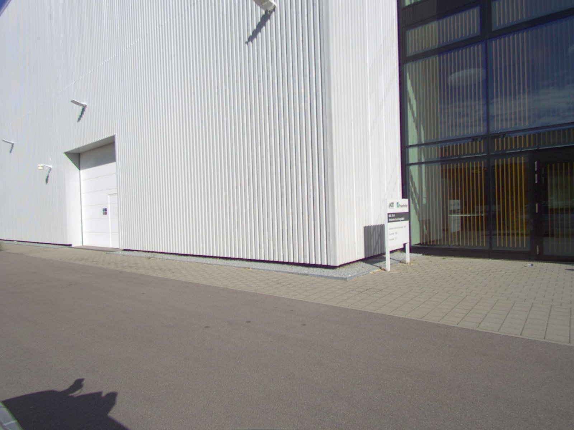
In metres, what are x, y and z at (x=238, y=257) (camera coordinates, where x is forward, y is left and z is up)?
(9.25, 1.27, -1.08)

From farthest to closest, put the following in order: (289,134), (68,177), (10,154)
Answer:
(10,154) → (68,177) → (289,134)

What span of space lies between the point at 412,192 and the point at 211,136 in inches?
235

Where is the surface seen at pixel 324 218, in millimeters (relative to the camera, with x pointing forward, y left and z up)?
(7638, -795, -79)

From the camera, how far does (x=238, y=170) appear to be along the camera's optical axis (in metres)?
9.21

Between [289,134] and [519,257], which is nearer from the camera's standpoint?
[289,134]

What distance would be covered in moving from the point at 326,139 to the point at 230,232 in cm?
360

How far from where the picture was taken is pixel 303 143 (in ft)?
26.0

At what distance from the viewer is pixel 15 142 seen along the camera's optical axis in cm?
2072

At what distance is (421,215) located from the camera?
38.4 ft

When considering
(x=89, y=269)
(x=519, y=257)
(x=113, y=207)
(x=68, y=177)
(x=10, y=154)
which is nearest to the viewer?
(x=519, y=257)

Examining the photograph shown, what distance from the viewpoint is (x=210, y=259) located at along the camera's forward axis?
9845mm

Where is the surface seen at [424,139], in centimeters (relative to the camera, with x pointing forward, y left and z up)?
(1213, -451, 243)

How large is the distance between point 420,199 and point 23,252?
16.8m

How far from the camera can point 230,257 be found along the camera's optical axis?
943 centimetres

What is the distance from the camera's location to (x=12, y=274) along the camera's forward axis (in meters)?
9.28

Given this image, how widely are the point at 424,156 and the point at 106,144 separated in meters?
12.5

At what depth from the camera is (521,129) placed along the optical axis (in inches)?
344

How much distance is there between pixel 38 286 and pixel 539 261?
11.1 m

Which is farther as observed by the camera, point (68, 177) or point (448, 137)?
point (68, 177)

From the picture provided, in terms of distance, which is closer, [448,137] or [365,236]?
[365,236]

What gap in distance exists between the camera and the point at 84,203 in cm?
1649

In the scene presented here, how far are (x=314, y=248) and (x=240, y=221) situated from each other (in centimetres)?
232
